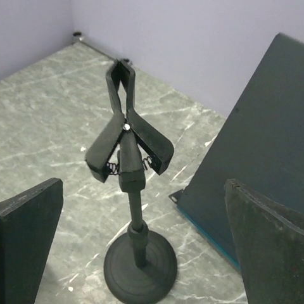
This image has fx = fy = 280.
Is the clip located at 123,135 sitting left or right of the fingertips? Answer: Left
Is the stand located at 139,262 sitting left or right of the fingertips? Answer: Left
how far till the fingertips are even with the clip located at 123,135
Measure in millimeters. Answer: 30 millimeters
Along the direction of approach, how far does the stand located at 139,262 lie ahead of the tips (millimeters)? Answer: 45 millimeters
